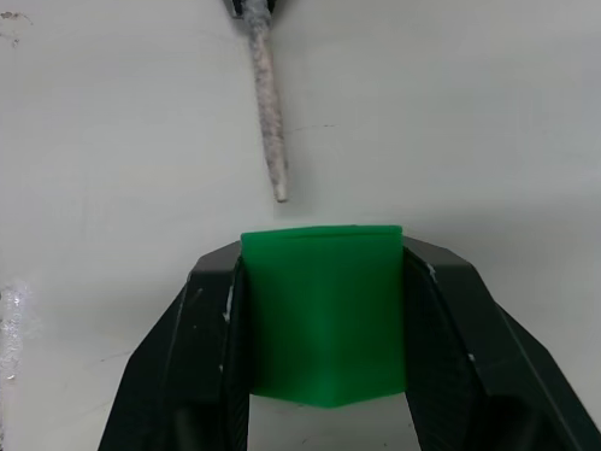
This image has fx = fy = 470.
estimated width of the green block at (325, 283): 2.7 centimeters
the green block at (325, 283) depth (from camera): 7.6 centimeters
